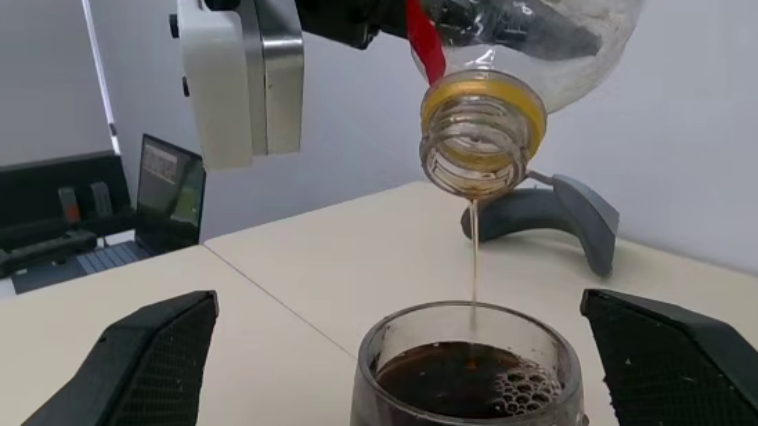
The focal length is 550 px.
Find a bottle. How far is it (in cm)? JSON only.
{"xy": [520, 28], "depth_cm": 14.2}
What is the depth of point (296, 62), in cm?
11.8
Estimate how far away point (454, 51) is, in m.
0.14
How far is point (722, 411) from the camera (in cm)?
6.5
